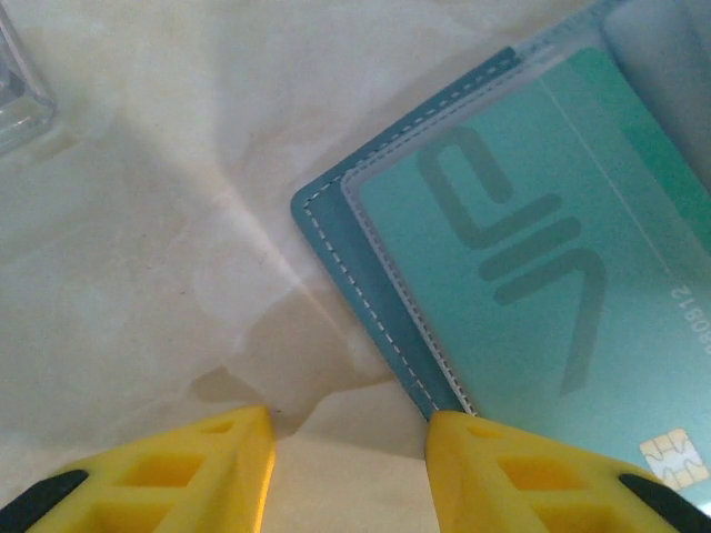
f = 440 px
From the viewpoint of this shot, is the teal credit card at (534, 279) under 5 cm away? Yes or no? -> no
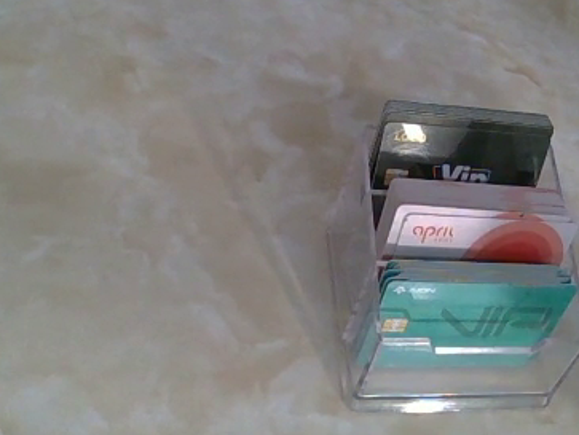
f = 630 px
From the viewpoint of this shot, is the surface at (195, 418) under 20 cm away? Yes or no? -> no
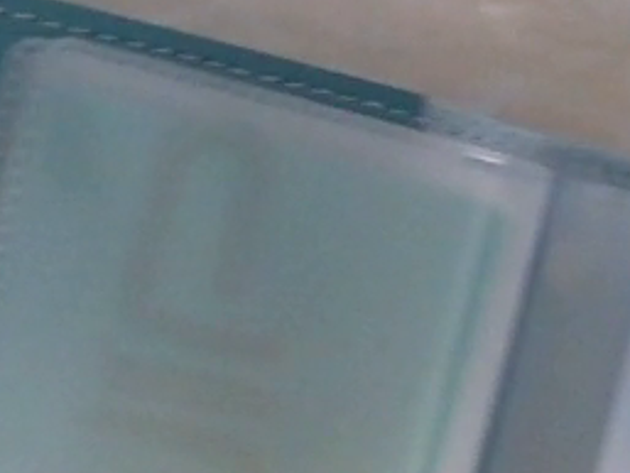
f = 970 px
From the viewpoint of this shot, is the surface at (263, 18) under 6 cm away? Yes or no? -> no
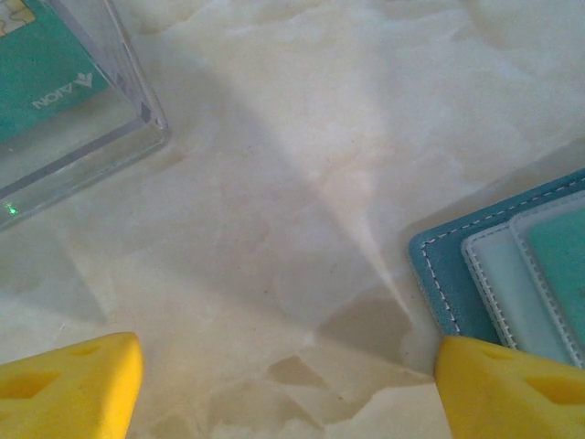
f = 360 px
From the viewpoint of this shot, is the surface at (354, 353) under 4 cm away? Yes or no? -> no
